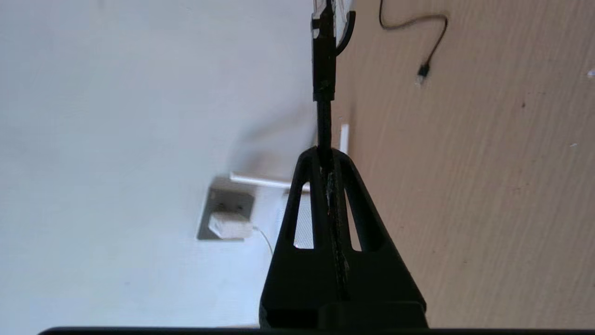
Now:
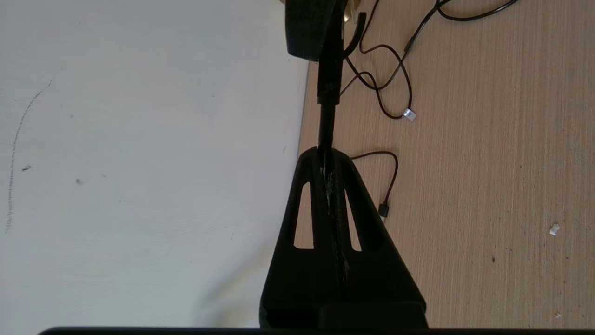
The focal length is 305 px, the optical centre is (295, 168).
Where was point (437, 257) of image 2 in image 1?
[469, 110]
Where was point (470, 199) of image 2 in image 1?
[515, 53]
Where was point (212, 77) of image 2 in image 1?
out of view
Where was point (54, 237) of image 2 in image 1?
[129, 31]
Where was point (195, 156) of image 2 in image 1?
out of view
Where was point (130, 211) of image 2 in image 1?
[192, 29]
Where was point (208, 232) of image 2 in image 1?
[255, 75]
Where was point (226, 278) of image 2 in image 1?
[265, 124]
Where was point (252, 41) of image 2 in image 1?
out of view
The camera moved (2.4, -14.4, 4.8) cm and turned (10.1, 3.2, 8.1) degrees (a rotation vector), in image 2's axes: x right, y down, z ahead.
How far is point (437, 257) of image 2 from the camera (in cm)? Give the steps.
In image 1: (469, 110)
Lens distortion: small
Without the rotation = (469, 110) rotated by (-10.1, -3.2, -8.1) degrees = (438, 144)
Parallax in y = 144 - 257 = -113 px
Pixels from centre = 144 - 168 = -24 px
Depth = (focal length * move down - pixels from centre * move ahead) / parallax = (305 * (-14.4) - (-24) * 4.8) / (-113) = (-4392 - (-115.2)) / (-113) = -4276.8 / (-113) = 37.8 cm
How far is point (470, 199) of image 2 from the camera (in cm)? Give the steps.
In image 1: (515, 53)
Lens distortion: small
Without the rotation = (515, 53) rotated by (-10.1, -3.2, -8.1) degrees = (466, 88)
Parallax in y = 88 - 199 = -111 px
Pixels from centre = 88 - 168 = -80 px
Depth = (focal length * move down - pixels from centre * move ahead) / parallax = (305 * (-14.4) - (-80) * 4.8) / (-111) = (-4392 - (-384)) / (-111) = -4008 / (-111) = 36.1 cm
